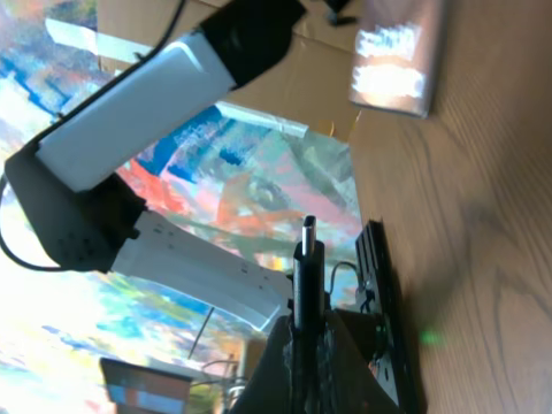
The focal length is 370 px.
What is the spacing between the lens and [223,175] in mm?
1065

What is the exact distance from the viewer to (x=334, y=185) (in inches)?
41.92

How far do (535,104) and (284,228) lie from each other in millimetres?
904

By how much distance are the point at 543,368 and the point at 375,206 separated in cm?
41.1

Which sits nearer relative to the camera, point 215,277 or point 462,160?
point 215,277

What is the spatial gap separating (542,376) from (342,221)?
88.9cm

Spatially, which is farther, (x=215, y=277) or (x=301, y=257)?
(x=215, y=277)

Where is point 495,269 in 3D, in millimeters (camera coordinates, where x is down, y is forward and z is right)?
(61, 348, 212)

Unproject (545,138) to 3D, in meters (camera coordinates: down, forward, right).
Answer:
(-0.062, 0.324, 0.246)

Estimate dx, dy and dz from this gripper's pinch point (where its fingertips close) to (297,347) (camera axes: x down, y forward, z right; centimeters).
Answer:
(0.0, -0.3, 0.0)

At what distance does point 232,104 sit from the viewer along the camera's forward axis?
0.912 meters

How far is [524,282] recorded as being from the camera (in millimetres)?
310

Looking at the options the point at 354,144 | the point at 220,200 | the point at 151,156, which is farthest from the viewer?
the point at 220,200

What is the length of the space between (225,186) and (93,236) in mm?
753

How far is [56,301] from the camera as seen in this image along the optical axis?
1.617 metres

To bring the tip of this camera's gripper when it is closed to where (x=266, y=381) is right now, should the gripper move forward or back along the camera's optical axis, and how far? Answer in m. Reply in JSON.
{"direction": "back", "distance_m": 0.030}

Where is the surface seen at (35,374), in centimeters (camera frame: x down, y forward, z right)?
(94.6, 217.5, -135.8)

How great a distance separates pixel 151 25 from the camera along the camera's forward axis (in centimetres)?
79.7

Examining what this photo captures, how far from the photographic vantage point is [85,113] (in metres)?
0.306

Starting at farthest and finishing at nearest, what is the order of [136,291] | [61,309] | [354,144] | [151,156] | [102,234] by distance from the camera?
1. [61,309]
2. [136,291]
3. [151,156]
4. [354,144]
5. [102,234]

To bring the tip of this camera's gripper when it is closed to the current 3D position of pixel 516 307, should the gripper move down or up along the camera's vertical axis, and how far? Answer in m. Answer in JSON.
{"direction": "down", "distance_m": 0.054}

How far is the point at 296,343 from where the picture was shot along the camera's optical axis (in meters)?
0.092

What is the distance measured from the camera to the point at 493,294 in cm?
34.2

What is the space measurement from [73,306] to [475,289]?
1.687 m

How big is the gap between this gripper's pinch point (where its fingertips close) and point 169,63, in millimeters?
255

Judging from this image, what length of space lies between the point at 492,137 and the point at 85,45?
0.841m

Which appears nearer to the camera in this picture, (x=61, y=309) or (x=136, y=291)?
(x=136, y=291)
